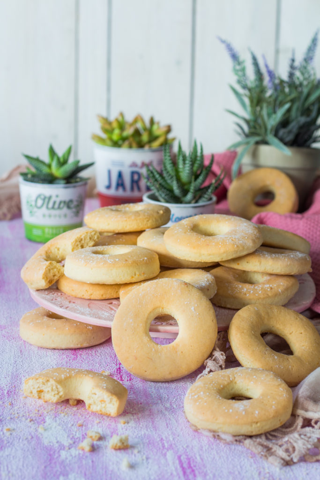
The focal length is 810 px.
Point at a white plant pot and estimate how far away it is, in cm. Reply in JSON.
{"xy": [182, 207], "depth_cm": 80.6}
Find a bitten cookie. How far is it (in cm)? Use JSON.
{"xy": [78, 389], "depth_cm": 54.8}
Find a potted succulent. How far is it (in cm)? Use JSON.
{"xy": [52, 196], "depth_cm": 86.1}
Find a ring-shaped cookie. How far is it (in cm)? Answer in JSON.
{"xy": [239, 412], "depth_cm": 51.3}
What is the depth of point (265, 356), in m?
0.569
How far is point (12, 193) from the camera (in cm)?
100.2
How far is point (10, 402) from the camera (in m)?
0.549
